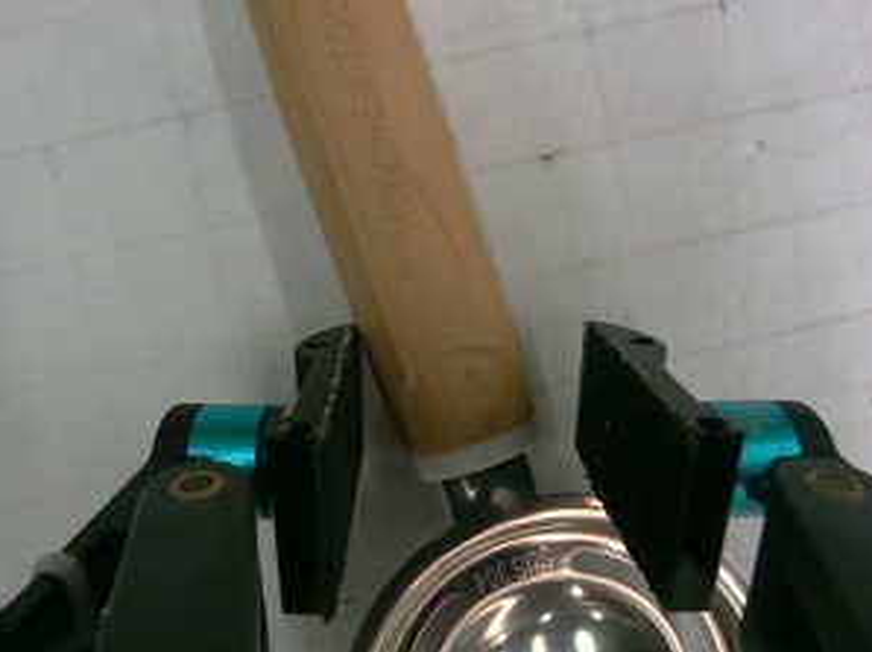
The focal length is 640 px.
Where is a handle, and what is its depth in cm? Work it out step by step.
Location: (343, 59)
Opposite edges: (329, 247), (470, 198)
Size in pixels = √((470 − 329)² + (247 − 198)²) = 149 px
True size ≈ 2.3 cm
Distance from the camera = focal length × true size ÷ size in pixels = 640 × 2.3 ÷ 149 = 9.9 cm
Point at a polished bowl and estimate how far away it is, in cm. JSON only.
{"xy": [516, 615], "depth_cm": 10.6}
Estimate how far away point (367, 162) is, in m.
0.093
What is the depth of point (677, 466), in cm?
6.7
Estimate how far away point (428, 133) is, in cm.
9.5
